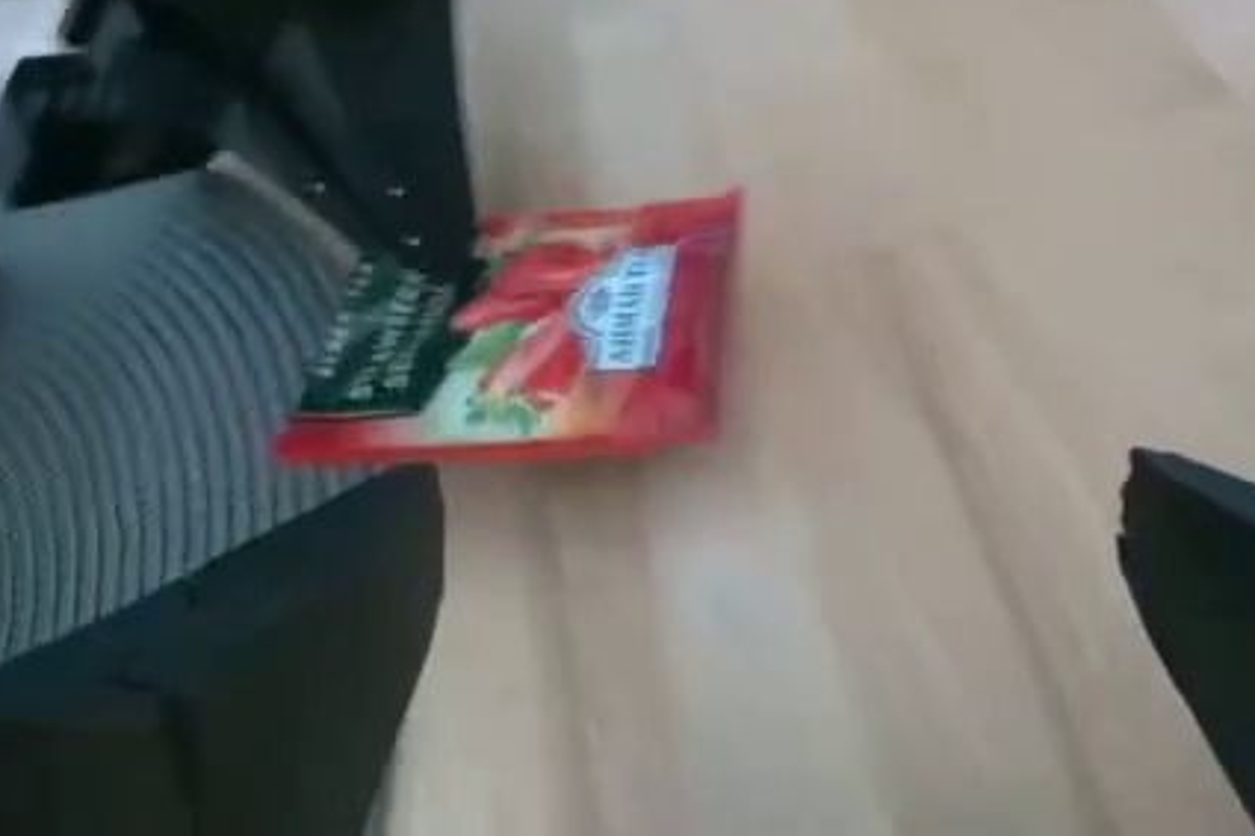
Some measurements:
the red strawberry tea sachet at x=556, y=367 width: 7 centimeters
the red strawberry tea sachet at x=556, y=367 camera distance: 16 centimeters
